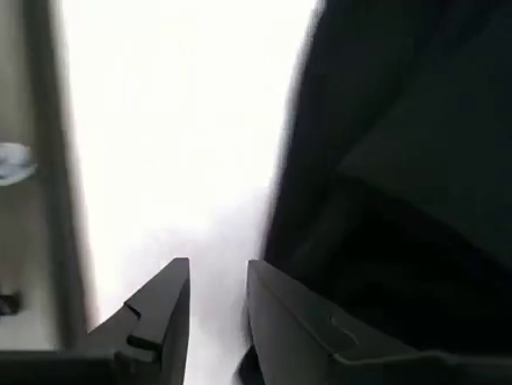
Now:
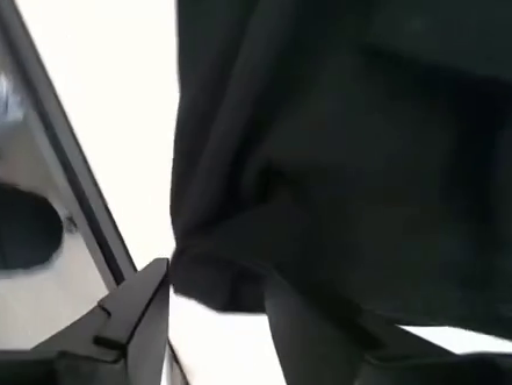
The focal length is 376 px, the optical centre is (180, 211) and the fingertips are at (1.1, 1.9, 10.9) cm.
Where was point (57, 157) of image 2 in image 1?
[48, 231]
